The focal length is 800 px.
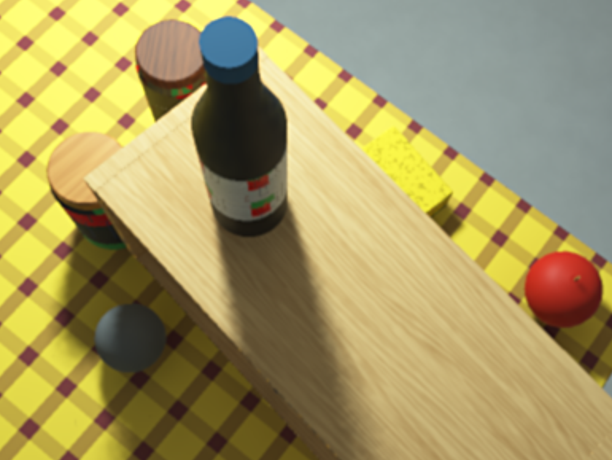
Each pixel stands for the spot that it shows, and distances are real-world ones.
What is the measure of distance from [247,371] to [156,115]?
26.7 centimetres

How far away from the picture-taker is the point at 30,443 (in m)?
0.767

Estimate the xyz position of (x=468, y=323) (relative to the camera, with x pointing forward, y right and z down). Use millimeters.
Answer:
(608, 124, 72)

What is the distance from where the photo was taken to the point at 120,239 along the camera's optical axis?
797mm

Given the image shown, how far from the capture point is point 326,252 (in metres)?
0.624

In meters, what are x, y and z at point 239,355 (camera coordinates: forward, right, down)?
(0.782, -0.064, 0.122)

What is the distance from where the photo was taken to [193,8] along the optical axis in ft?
3.020

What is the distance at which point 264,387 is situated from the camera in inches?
30.40

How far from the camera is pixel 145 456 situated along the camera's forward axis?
30.09 inches

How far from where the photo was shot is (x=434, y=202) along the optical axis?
813 millimetres

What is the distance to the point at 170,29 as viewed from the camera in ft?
2.461

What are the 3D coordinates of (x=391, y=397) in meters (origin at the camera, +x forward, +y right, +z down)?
(0.589, 0.064, 0.123)

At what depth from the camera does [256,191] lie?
539 mm
